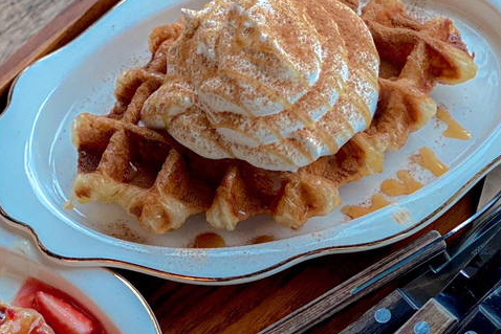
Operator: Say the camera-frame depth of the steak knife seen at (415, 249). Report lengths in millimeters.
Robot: 640 mm.
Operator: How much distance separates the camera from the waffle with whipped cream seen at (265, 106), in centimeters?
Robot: 62.9 cm.
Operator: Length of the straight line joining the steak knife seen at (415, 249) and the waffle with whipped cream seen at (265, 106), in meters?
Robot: 0.077 m.
